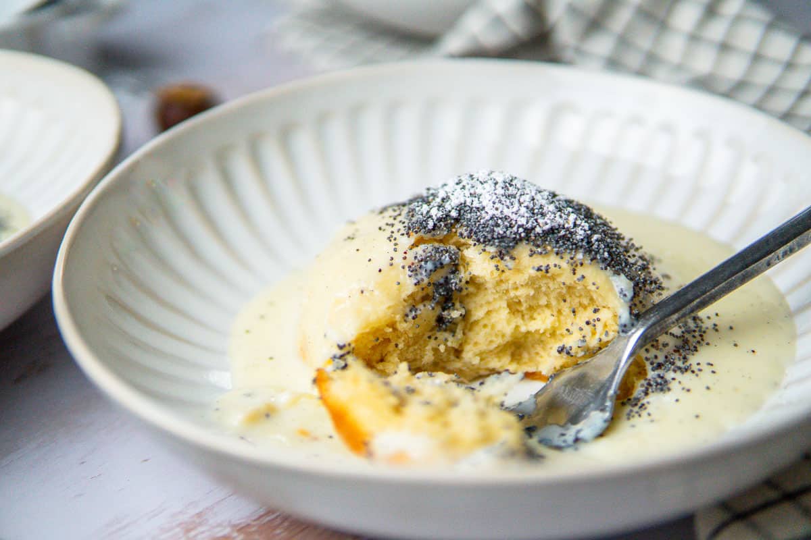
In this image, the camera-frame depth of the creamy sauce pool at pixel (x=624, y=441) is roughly 26.8cm.
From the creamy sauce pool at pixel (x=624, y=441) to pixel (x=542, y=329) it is 5.1cm.
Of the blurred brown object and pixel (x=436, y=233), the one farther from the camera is the blurred brown object.
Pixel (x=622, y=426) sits 27.5cm from the camera.
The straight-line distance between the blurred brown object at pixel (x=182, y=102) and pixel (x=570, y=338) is 19.3cm.
